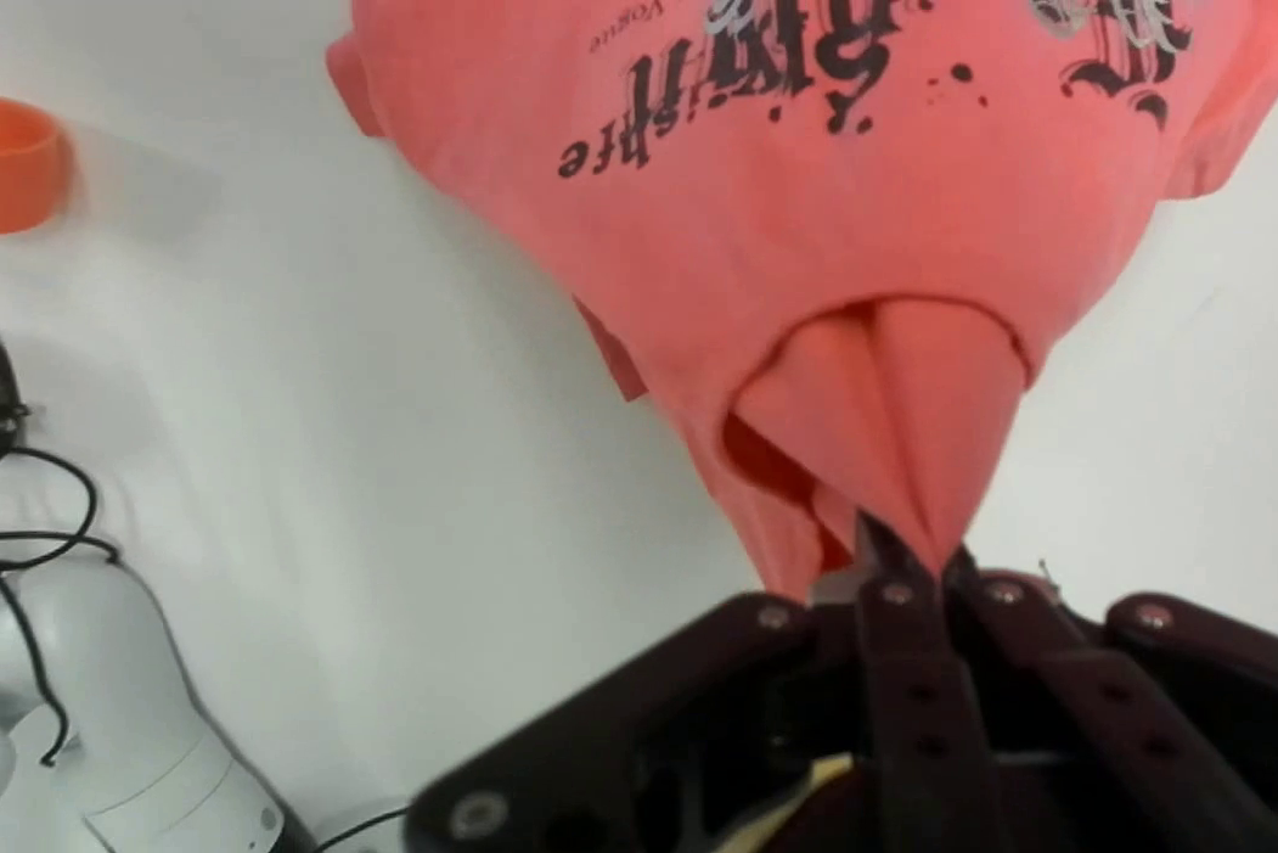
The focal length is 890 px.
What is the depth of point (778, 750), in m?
0.124
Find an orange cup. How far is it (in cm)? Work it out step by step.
Pixel: (4, 166)
Edge pixels: (13, 101), (13, 233)
Span in the image = 233 − 101 = 132 px
Physical span ≈ 5.8 cm
Distance = focal length × physical span / span in the image = 890 × 5.8 / 132 = 39.1 cm
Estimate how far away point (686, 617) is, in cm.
48.5
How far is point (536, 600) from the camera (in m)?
0.491
